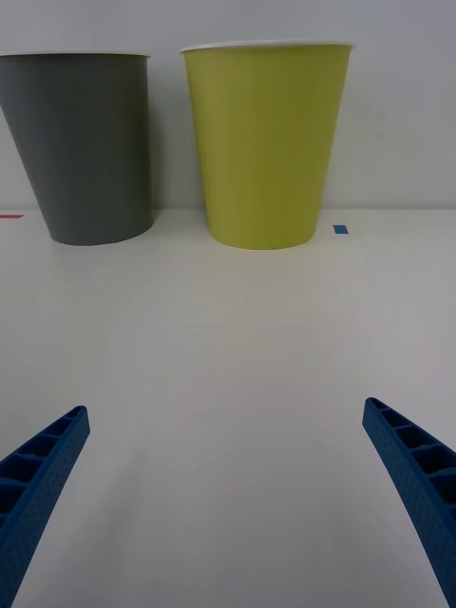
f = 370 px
Prompt: When the light green bin @ x=266, y=142 is moved to the gray bin @ x=90, y=142, does it go right or left in the photo?
Response: left

Prompt: width of the light green bin @ x=266, y=142 less than 7.5 centimeters? True or false?
Response: false

